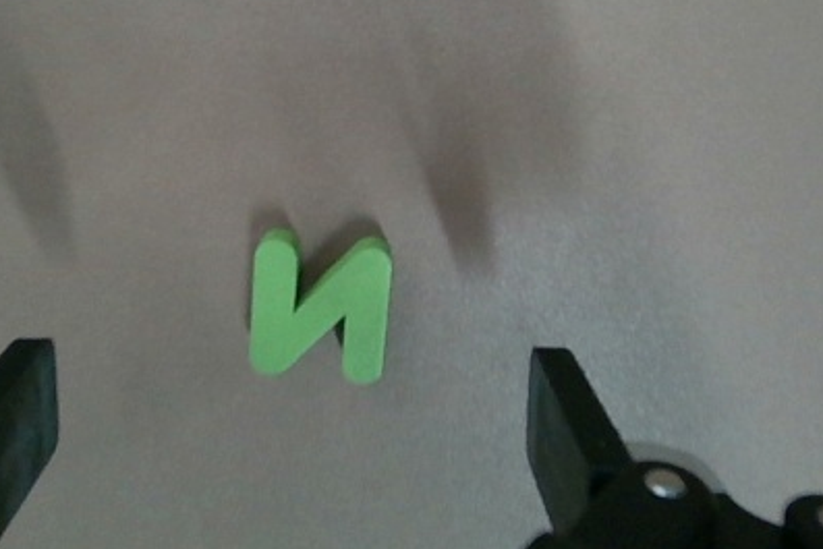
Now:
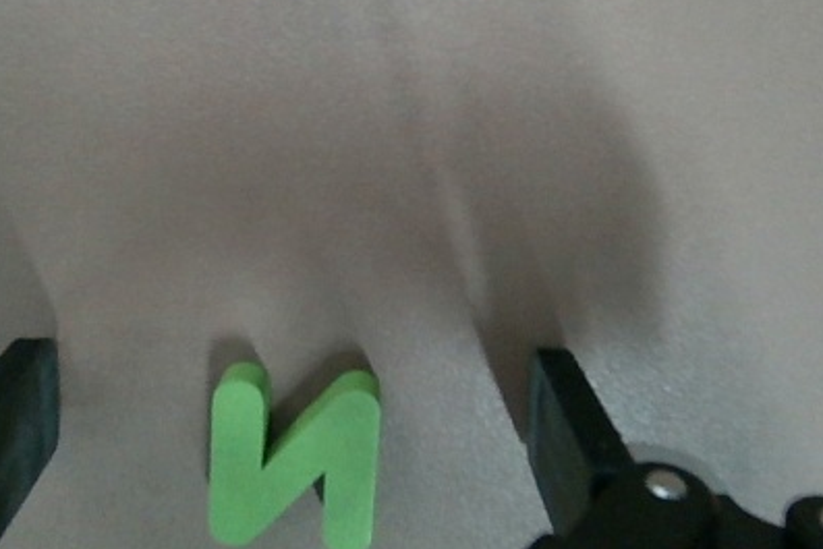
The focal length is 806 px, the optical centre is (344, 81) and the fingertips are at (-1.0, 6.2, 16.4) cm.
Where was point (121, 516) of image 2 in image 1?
[175, 353]
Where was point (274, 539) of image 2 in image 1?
[302, 373]
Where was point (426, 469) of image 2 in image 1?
[426, 318]
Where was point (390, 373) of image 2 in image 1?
[399, 240]
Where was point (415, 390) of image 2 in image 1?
[419, 255]
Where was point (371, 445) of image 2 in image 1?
[383, 295]
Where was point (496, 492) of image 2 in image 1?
[483, 338]
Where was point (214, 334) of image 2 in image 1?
[251, 202]
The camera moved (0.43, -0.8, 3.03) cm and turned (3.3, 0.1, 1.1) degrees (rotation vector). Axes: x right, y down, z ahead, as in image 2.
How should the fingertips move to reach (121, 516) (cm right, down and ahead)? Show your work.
Match in image 1: (175, 353)
Lens distortion: small
Corrected for the turn = (175, 353) rotated by (-3.3, -0.1, -1.1) degrees = (176, 409)
Parallax in y = 409 - 516 = -107 px
Pixels from centre = 409 - 81 = 328 px
Depth = (focal length * move down - pixels from centre * move ahead) / parallax = (806 * (-0.8) - 328 * 3.03) / (-107) = (-644.8 - 993.84) / (-107) = -1638.64 / (-107) = 15.3 cm
Right of the camera ~ -4.3 cm
Down from the camera ~ 8.4 cm
Offset = (right, down, depth) - fingertips = (-4.3, 8.4, 15.3) - (-1.0, 6.2, 16.4) = (-3.3, 2.2, -1.1) cm
Between the fingers? no
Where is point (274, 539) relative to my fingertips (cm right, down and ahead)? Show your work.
Match in image 1: (302, 373)
Lens distortion: small
Corrected for the turn = (302, 373) rotated by (-3.3, -0.1, -1.1) degrees = (306, 428)
Parallax in y = 428 - 539 = -111 px
Pixels from centre = 428 - 81 = 347 px
Depth = (focal length * move down - pixels from centre * move ahead) / parallax = (806 * (-0.8) - 347 * 3.03) / (-111) = (-644.8 - 1051.41) / (-111) = -1696.21 / (-111) = 15.3 cm
Right of the camera = (x - centre x) * depth / focal length = (274 - 344) * 15.3 / 806 = -1.3 cm
Down from the camera = (y - centre y) * depth / focal length = (539 - 81) * 15.3 / 806 = 8.7 cm
Offset = (right, down, depth) - fingertips = (-1.3, 8.7, 15.3) - (-1.0, 6.2, 16.4) = (-0.3, 2.5, -1.1) cm
Between the fingers? no
